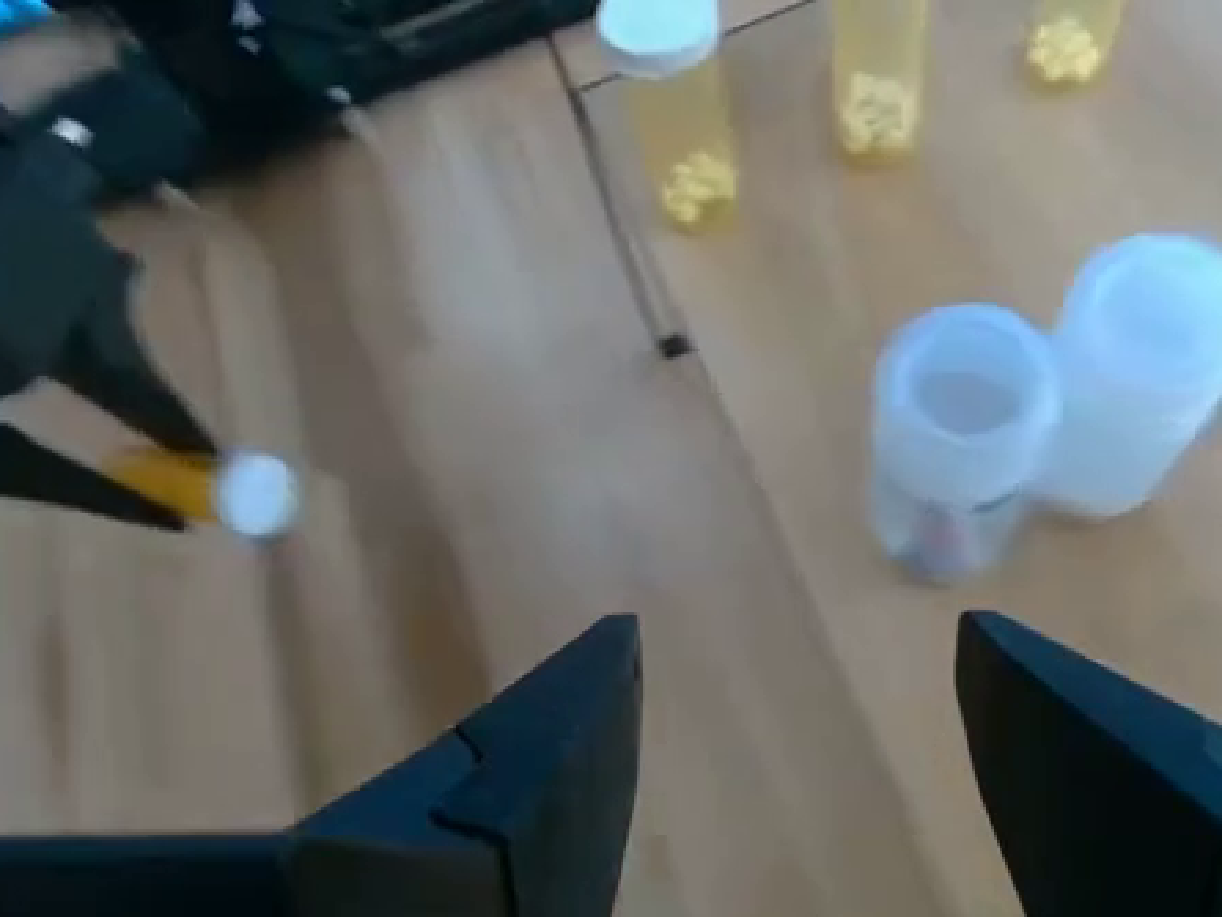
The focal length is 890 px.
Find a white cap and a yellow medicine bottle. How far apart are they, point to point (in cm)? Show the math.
White cap: at (660, 56), depth: about 19.5 cm
Yellow medicine bottle: at (685, 124), depth: about 21.6 cm
Gap in the image plane: about 0.8 cm
Depth gap = 21.6 - 19.5 = 2.1 cm
Total distance = sqrt(gap in the image plane^2 + depth gap^2) = sqrt(0.8^2 + 2.1^2) = 2.2 cm
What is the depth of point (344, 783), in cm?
34.7
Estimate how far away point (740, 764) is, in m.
0.33
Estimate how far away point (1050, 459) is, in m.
0.18
